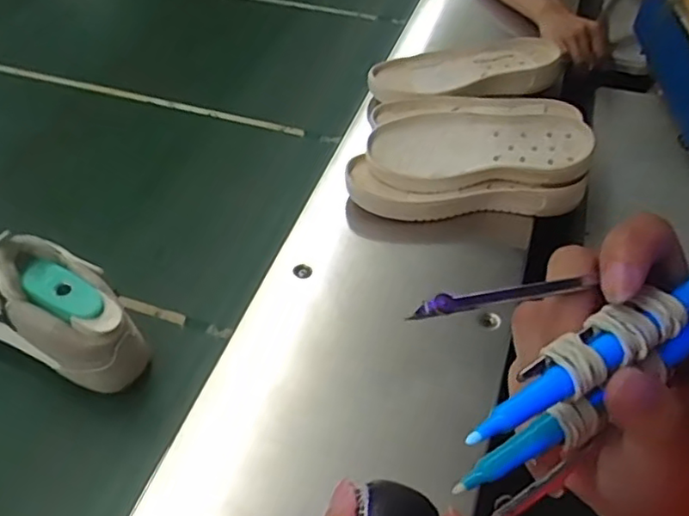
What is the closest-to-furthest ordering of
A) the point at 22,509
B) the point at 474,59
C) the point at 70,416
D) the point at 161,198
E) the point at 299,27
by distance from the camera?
the point at 22,509 < the point at 70,416 < the point at 161,198 < the point at 474,59 < the point at 299,27

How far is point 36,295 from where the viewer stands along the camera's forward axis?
1.566 feet

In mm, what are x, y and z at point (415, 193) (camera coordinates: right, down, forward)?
(74, -66, 643)

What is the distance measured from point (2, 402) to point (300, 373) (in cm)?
25.7

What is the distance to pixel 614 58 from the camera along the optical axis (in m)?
1.141

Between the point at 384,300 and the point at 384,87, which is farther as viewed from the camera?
the point at 384,87

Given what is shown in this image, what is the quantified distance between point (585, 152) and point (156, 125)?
511mm

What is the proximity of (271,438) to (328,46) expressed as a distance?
731mm

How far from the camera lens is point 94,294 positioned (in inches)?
18.98

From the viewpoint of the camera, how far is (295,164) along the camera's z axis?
0.765m

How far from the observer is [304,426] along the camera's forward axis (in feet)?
1.614

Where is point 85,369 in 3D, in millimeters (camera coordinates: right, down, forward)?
(-215, 93, 515)

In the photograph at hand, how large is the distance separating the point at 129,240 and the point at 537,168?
0.451m

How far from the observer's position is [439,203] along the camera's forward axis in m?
0.638

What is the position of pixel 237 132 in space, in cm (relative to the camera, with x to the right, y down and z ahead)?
(-13.7, -16.1, 79.7)

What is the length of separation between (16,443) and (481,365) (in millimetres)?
394

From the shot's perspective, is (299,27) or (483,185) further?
(299,27)

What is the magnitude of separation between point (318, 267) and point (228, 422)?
17.7 cm

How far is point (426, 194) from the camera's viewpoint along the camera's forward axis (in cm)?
64.1

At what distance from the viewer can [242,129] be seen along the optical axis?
798mm

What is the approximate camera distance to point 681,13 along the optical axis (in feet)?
2.433

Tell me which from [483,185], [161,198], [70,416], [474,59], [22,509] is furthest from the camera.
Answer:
[474,59]

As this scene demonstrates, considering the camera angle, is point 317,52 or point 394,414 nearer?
point 394,414
